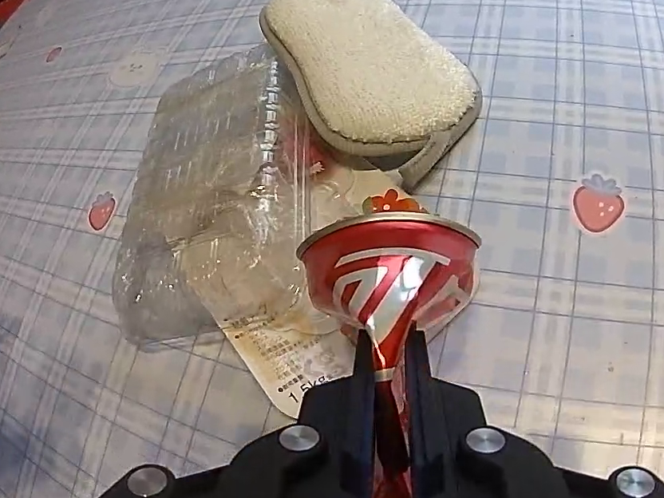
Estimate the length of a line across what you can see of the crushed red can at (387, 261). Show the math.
Real span ≈ 3.5 cm
Edges: (348, 218), (439, 319)
Apparent span = √((439 − 348)² + (319 − 218)²) = 136 px
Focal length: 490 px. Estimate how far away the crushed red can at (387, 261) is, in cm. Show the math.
Depth = focal length × real span / apparent span = 490 × 3.5 / 136 = 12.6 cm
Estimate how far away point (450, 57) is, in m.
0.262
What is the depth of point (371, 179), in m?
0.246
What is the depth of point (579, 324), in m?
0.189
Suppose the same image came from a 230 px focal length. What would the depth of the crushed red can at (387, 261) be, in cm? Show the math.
Depth = focal length × real span / apparent span = 230 × 3.5 / 136 = 5.9 cm
